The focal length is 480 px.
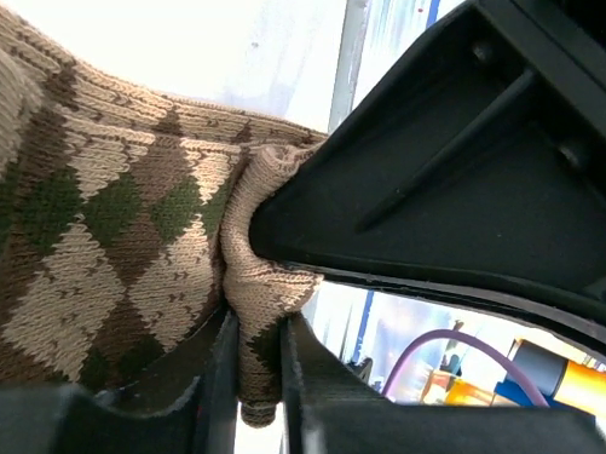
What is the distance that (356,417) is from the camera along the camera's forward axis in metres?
0.032

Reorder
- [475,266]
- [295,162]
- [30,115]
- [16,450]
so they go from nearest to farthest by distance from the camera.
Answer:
[16,450] → [30,115] → [475,266] → [295,162]

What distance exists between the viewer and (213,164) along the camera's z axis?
0.108 metres

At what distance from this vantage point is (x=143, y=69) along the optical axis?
0.097m

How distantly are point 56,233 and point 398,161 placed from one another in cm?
7.3

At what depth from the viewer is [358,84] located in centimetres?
18.7

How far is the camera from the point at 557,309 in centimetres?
8.4

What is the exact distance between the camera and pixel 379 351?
0.355 metres

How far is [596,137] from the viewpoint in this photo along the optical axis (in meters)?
0.082

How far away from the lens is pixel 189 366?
0.288ft

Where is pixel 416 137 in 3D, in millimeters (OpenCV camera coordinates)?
(26, -20, 110)

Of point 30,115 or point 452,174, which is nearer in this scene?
point 30,115

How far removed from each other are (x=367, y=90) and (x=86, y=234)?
0.460ft

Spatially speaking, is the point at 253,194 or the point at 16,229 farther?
the point at 253,194

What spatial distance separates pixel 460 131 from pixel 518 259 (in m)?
0.031

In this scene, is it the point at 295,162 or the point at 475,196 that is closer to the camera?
the point at 475,196

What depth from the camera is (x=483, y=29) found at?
3.97 inches

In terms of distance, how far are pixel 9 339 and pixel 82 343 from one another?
17mm

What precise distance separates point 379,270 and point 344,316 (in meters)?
0.162

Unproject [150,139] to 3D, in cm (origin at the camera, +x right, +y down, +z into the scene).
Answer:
(-2.9, -1.7, 9.1)

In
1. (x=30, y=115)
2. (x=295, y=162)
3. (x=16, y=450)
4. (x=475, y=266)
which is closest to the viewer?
(x=16, y=450)

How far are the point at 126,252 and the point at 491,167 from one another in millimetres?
77

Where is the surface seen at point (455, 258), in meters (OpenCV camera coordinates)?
(0.031, 0.007, 0.098)
